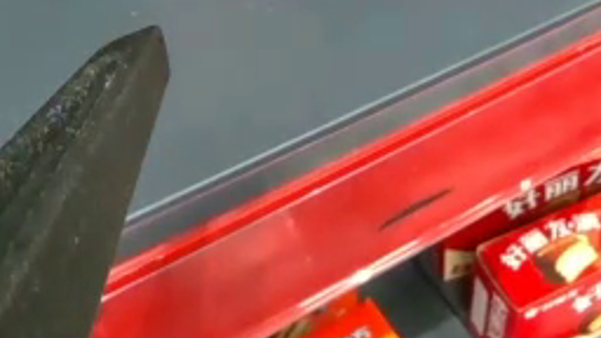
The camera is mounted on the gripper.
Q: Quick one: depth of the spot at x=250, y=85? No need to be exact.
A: Roughly 9 inches.
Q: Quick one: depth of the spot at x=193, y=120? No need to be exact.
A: Roughly 9 inches.
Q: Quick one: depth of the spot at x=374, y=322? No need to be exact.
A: Roughly 17 inches.
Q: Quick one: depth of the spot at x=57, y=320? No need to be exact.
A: Roughly 4 inches.
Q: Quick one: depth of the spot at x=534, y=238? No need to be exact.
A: Roughly 21 inches.
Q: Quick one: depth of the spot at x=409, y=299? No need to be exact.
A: Roughly 25 inches.
